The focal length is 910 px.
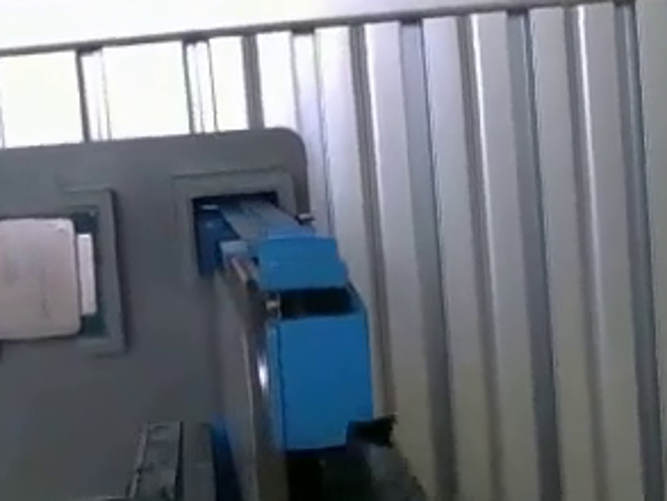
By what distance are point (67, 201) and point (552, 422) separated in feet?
0.659

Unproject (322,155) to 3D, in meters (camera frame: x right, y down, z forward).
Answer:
(-0.005, -0.036, 0.341)

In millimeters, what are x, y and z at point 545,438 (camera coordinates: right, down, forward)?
(78, 70, 365)

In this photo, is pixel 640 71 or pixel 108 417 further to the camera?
pixel 640 71

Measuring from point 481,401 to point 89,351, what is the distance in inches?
5.86

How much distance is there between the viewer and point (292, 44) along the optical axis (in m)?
0.335

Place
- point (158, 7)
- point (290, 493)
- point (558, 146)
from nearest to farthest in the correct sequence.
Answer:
1. point (290, 493)
2. point (158, 7)
3. point (558, 146)

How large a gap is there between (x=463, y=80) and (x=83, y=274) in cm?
15.9

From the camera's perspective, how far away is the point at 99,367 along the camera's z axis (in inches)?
12.77

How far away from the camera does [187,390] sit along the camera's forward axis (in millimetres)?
330

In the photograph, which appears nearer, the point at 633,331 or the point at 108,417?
the point at 108,417

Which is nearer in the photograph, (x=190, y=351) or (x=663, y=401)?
(x=190, y=351)

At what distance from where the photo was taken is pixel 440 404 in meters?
0.358

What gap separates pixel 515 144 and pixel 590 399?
0.332 feet

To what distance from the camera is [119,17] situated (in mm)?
321

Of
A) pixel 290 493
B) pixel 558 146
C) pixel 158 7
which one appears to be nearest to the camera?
pixel 290 493

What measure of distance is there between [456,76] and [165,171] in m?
0.116

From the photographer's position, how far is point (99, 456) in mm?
327

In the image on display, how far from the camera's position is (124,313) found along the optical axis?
0.325 metres

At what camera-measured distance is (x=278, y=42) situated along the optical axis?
1.096 ft

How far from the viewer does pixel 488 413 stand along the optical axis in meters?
0.361

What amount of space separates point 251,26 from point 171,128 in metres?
0.048

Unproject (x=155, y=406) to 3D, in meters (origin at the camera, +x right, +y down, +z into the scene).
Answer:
(-0.065, 0.057, 0.329)
